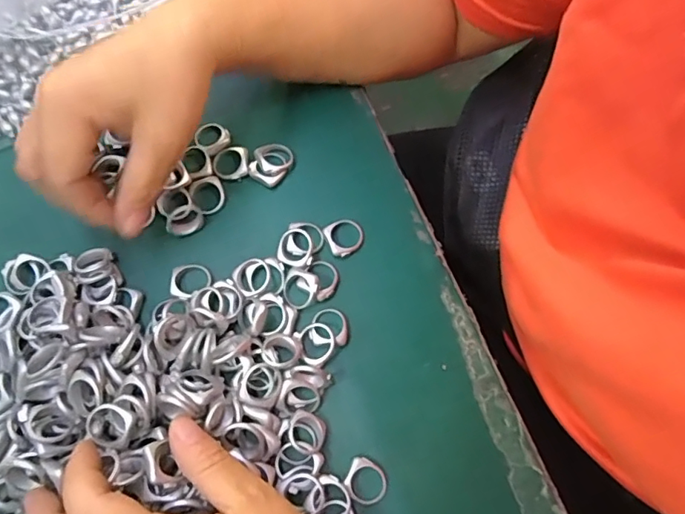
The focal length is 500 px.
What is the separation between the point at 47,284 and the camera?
28.5 cm

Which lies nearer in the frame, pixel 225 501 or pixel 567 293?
pixel 225 501

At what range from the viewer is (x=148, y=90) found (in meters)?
0.238

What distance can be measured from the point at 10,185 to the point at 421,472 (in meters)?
0.307

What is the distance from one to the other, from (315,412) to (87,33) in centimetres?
28.5

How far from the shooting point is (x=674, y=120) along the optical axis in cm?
20.6

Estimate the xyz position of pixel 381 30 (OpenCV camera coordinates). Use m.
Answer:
(0.023, -0.133, 0.298)

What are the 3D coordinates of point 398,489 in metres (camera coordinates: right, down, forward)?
(0.028, 0.118, 0.256)

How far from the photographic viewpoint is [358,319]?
0.288 m

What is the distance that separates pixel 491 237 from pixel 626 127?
6.09 inches

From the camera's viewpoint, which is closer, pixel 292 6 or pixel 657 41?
pixel 657 41

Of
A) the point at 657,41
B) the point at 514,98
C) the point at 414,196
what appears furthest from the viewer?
the point at 514,98

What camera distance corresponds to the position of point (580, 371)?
229 millimetres

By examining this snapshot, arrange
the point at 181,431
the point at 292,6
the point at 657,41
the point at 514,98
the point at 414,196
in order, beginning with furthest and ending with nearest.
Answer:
the point at 514,98
the point at 414,196
the point at 292,6
the point at 181,431
the point at 657,41

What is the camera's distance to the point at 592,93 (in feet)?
0.754

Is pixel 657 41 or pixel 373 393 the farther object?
pixel 373 393

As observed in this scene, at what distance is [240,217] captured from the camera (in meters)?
0.305

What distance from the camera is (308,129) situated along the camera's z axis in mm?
325

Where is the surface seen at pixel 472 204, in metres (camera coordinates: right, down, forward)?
(0.098, -0.039, 0.382)

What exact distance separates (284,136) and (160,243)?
0.102m

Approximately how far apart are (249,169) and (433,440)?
0.190 m

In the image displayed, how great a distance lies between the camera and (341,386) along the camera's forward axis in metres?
0.276

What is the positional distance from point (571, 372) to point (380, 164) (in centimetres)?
16.3
